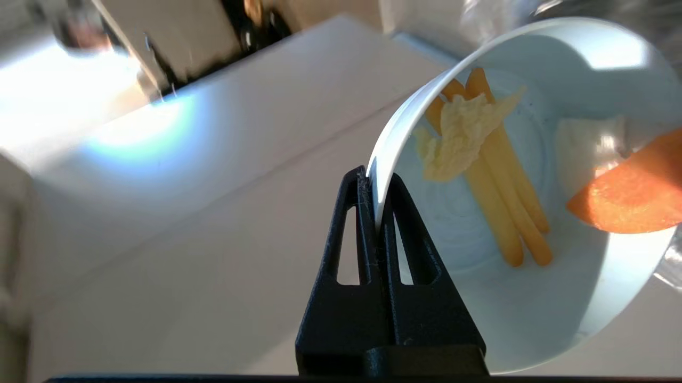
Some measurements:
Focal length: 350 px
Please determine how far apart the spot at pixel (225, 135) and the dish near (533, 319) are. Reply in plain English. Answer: In the real scene, the spot at pixel (225, 135) and the dish near (533, 319) are separated by 54.0 centimetres, point to point.
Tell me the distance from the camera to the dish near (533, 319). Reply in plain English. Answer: The camera depth at the dish near (533, 319) is 17.3 centimetres.
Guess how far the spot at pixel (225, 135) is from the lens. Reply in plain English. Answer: The photo places the spot at pixel (225, 135) at a depth of 59.2 centimetres.
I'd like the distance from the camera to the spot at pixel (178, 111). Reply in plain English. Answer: The camera's distance to the spot at pixel (178, 111) comes out to 67.9 centimetres.
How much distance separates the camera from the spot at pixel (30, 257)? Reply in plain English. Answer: In camera coordinates, the spot at pixel (30, 257) has a depth of 49.5 centimetres.
